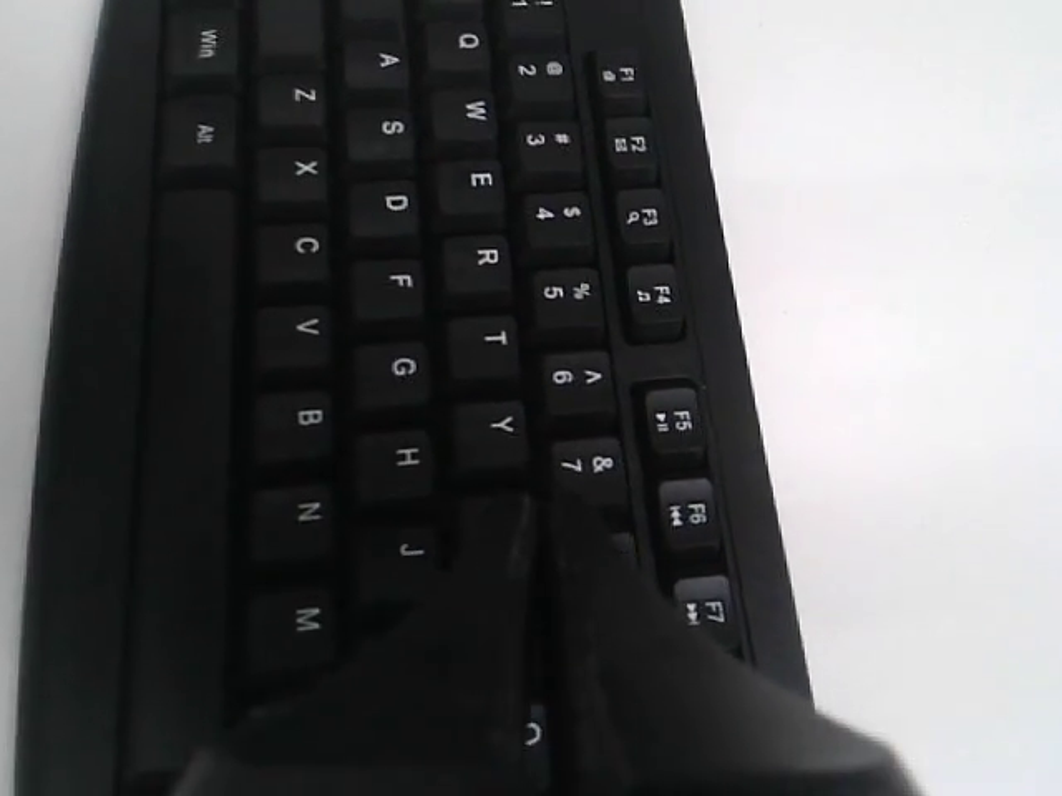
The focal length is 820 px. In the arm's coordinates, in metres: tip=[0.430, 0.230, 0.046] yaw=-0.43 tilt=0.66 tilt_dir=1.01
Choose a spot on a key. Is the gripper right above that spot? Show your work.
Key: pixel (292, 521)
Going straight down, the gripper lands at: (514, 597)
Error right in the picture ≈ -0.043 m
Error up in the picture ≈ 0.014 m
Picture right, in the arm's axes = (cos(yaw), sin(yaw)) = (cos(-0.43), sin(-0.43)) = (0.909, -0.417)
Picture up, in the arm's axes = (-sin(yaw), cos(yaw)) = (0.417, 0.909)
Move = error right × picture right + error up × picture up = -0.043 × (0.909, -0.417) + 0.014 × (0.417, 0.909) = (-0.033, 0.031) m
New position = tip + move = (0.430, 0.230) + (-0.033, 0.031) = (0.397, 0.261) m
Length of the move = √((-0.033)² + 0.031²) = 0.045 m
Lined up (within 0.02 m)? 0.045 ≥ 0.02, so no
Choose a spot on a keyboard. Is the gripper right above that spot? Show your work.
Keyboard: pixel (395, 274)
Going straight down, the gripper lands at: (514, 597)
Error right in the picture ≈ -0.026 m
Error up in the picture ≈ 0.065 m
Picture right, in the arm's axes = (cos(yaw), sin(yaw)) = (cos(-0.43), sin(-0.43)) = (0.909, -0.417)
Picture up, in the arm's axes = (-sin(yaw), cos(yaw)) = (0.417, 0.909)
Move = error right × picture right + error up × picture up = -0.026 × (0.909, -0.417) + 0.065 × (0.417, 0.909) = (0.003, 0.070) m
New position = tip + move = (0.430, 0.230) + (0.003, 0.070) = (0.433, 0.300) m
Length of the move = √(0.003² + 0.070²) = 0.070 m
Lined up (within 0.02 m)? 0.070 ≥ 0.02, so no
